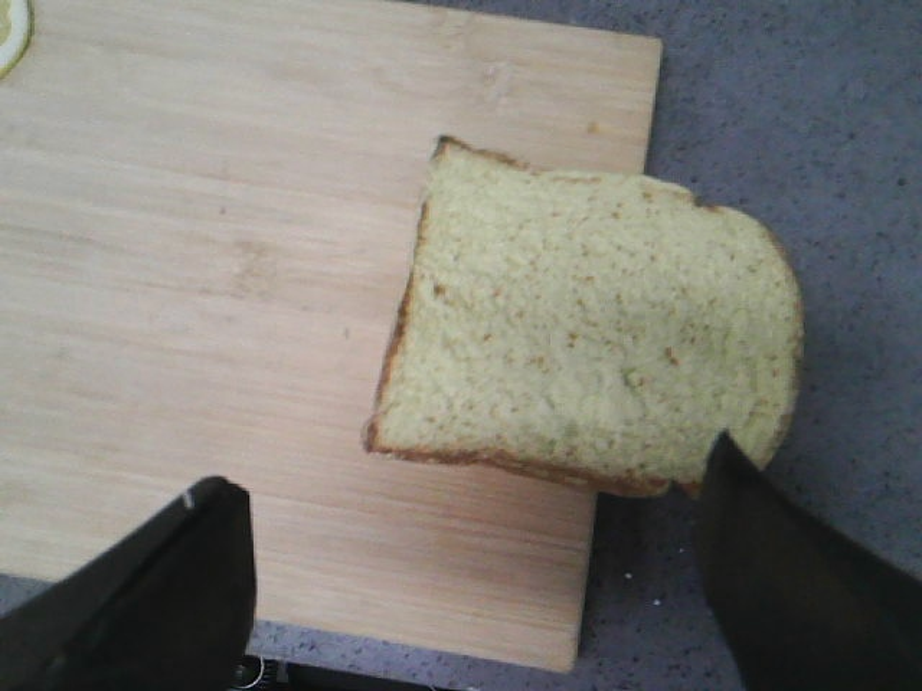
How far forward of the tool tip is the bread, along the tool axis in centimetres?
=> 13.9
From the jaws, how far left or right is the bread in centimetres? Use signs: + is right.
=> 4.6
